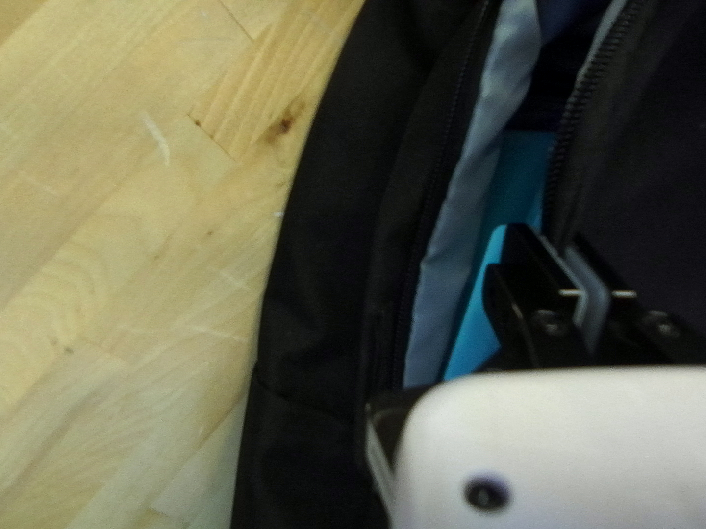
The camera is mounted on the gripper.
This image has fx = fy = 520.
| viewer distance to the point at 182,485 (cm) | 25.5 |
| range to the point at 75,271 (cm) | 19.7 |
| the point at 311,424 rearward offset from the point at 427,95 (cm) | 4.0 |
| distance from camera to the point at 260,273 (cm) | 24.0 |
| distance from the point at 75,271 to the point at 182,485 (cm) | 12.4 |
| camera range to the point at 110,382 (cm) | 21.9 |
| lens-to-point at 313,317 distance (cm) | 23.3 |
